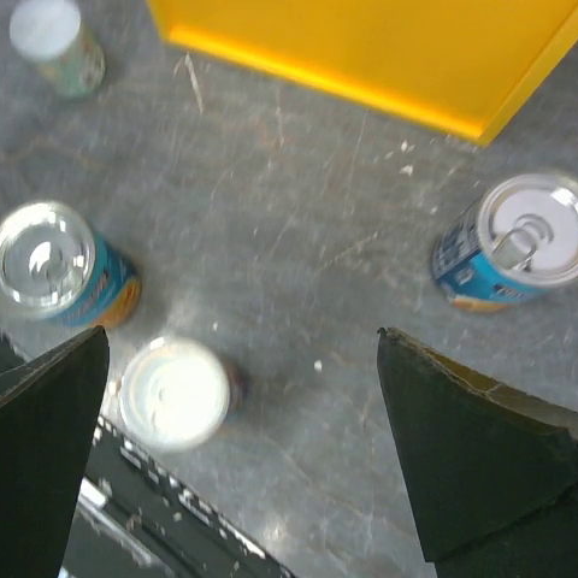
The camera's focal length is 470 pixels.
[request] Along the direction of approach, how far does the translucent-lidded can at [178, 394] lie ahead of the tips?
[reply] ~0.047 m
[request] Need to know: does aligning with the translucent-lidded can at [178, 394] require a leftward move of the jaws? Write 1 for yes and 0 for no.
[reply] 1
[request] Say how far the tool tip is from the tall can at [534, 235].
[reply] ~0.259 m
